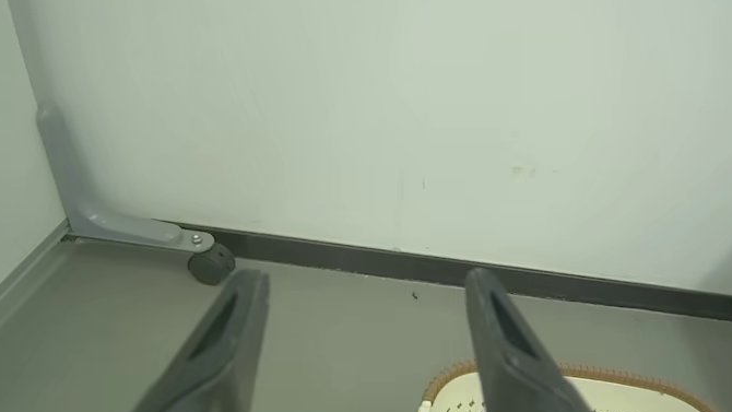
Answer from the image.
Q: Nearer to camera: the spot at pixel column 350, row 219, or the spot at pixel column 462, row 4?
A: The spot at pixel column 462, row 4
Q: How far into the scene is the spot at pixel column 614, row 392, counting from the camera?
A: 51 centimetres
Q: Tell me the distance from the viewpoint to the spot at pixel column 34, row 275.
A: 71 centimetres
